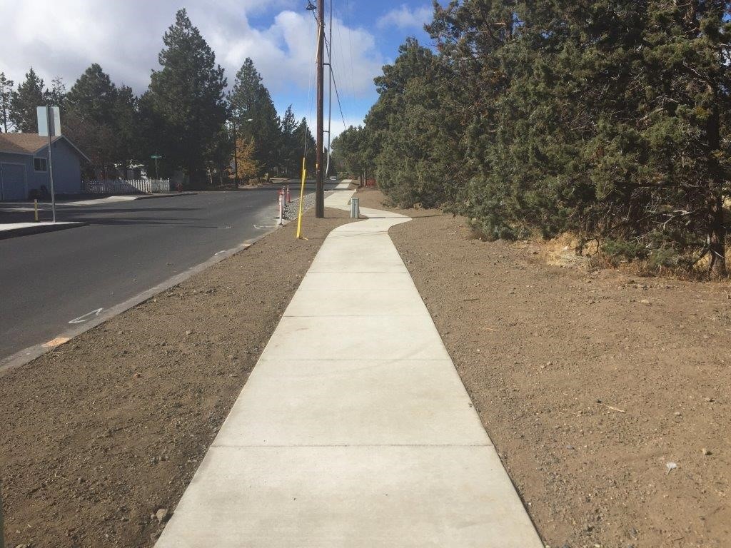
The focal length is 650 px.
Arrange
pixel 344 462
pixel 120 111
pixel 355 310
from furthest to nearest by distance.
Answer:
pixel 120 111, pixel 355 310, pixel 344 462

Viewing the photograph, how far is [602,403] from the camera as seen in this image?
4938mm

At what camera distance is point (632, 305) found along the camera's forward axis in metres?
7.97

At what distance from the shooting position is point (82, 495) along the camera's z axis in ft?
11.9

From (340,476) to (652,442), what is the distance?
209cm

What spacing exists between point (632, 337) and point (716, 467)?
9.18ft

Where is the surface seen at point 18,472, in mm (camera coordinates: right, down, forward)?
(-2075, 1186, 3867)

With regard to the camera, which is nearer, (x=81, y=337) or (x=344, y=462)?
(x=344, y=462)

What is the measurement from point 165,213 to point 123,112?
40.2 metres

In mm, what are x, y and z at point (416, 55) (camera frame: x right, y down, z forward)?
(3028, -12979, 38312)

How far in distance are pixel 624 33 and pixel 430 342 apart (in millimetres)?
6488

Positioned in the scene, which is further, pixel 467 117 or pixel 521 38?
pixel 467 117

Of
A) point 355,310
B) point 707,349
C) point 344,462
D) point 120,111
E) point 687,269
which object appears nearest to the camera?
point 344,462

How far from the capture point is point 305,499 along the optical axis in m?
3.60

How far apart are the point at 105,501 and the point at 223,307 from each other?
4.88m

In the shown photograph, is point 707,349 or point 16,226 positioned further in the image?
point 16,226

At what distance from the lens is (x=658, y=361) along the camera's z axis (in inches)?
230

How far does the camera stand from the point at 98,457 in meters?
4.08

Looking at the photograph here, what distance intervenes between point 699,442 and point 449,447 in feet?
5.36

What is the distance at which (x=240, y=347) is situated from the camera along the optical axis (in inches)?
257

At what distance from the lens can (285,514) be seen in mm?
3453

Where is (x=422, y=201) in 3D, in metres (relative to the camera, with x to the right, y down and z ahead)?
(2.42, -3.09, 27.53)

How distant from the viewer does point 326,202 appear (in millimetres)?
38594
